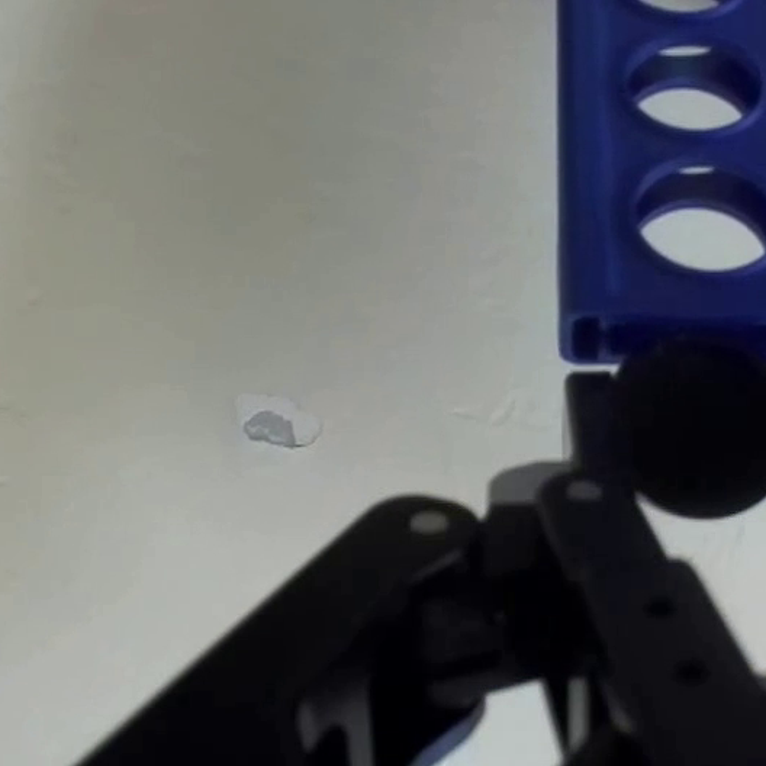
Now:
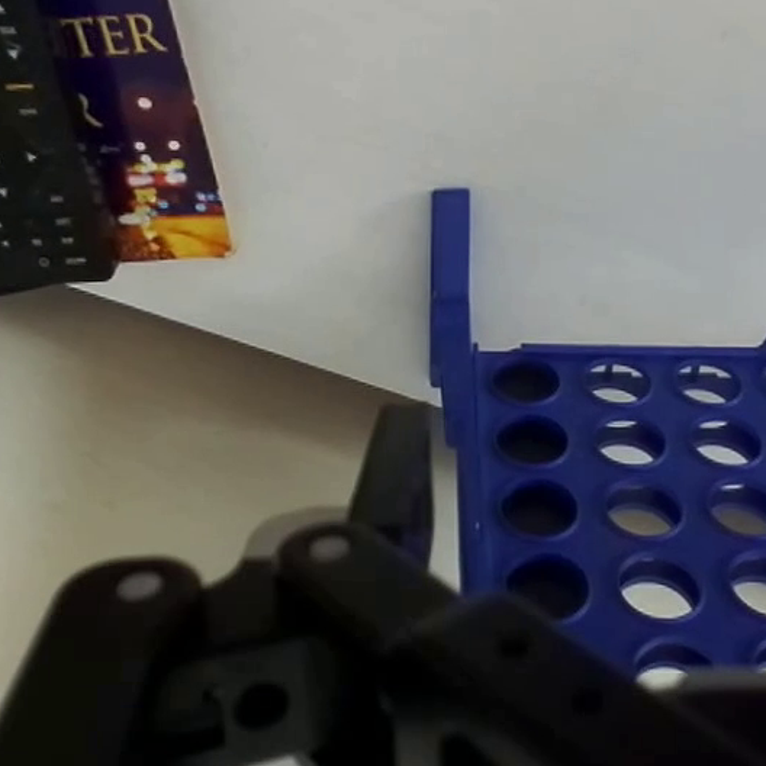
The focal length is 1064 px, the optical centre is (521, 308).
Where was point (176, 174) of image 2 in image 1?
out of view
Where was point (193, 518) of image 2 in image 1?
out of view
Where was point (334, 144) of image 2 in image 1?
out of view
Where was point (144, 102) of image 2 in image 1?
out of view
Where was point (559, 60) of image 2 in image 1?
out of view
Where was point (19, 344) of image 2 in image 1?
out of view
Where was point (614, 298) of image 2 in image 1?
out of view
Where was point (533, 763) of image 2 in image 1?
on the gripper
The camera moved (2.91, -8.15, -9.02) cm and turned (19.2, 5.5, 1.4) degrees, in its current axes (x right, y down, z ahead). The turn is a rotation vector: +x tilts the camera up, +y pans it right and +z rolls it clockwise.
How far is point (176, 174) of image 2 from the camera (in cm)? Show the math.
In image 1: out of view, so can't triangulate
Depth by eye ≈ 37.6 cm
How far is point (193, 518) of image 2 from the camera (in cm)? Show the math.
In image 1: out of view, so can't triangulate
Depth by eye ≈ 44.3 cm
